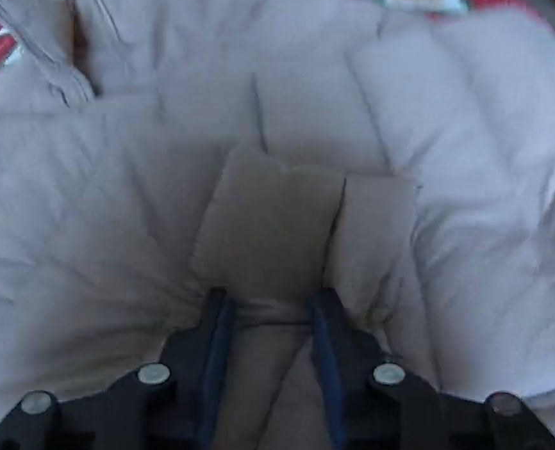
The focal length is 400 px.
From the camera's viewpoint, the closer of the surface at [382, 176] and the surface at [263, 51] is the surface at [382, 176].
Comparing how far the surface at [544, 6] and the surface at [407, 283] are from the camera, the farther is the surface at [544, 6].
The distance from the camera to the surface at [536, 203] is eleven centimetres.
